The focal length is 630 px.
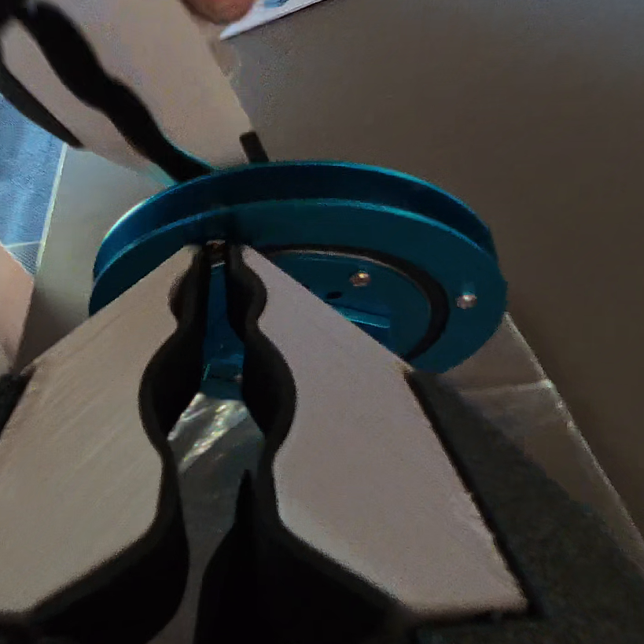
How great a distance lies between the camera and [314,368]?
9.7 cm

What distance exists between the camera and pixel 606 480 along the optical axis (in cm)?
20.6

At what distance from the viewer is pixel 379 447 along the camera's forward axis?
84mm

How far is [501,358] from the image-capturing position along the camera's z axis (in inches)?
9.40

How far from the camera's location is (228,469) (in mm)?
236
